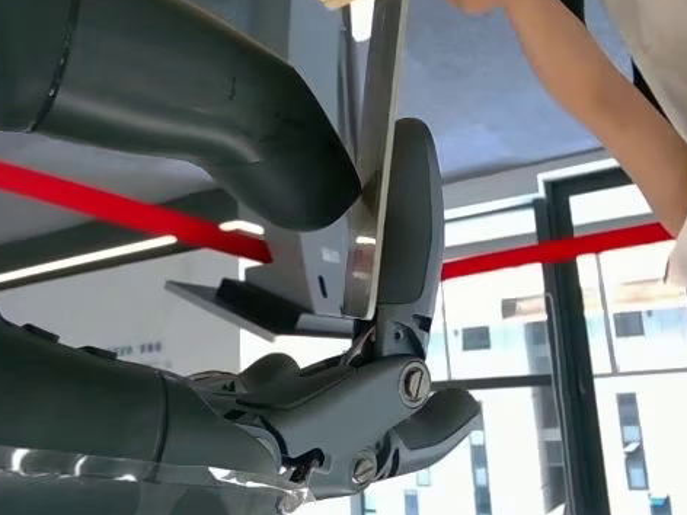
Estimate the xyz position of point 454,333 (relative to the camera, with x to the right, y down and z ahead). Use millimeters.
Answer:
(726, 496, 4064)

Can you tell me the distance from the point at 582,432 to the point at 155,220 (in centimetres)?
301.4

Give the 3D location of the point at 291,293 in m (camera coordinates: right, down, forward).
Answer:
(-0.099, 0.069, 1.224)

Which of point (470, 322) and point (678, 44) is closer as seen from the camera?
point (678, 44)

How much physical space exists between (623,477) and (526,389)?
27.64 inches

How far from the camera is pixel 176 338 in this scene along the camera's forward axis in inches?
138.74

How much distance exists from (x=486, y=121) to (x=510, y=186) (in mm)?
723

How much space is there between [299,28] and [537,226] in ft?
8.657

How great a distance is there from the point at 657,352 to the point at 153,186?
2.944 metres

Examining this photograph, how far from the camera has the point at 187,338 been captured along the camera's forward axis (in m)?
3.486

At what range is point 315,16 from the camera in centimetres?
145.9

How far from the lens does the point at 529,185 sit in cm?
339.1

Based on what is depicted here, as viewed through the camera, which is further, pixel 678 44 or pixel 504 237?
pixel 504 237

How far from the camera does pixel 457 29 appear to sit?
6.803 ft

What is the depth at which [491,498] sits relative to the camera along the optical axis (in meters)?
3.737

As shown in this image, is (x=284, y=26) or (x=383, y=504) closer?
(x=284, y=26)

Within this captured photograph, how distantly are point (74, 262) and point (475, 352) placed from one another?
8.829ft

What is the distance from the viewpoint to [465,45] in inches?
85.32

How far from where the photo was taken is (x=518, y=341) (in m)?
3.814

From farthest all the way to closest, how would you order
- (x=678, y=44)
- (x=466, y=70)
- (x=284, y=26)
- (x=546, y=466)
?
1. (x=546, y=466)
2. (x=466, y=70)
3. (x=284, y=26)
4. (x=678, y=44)

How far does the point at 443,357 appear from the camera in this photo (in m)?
4.065

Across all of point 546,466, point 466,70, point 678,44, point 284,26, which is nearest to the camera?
point 678,44

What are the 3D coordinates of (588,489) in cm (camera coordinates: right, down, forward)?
(131.8, 124.7, 333.0)
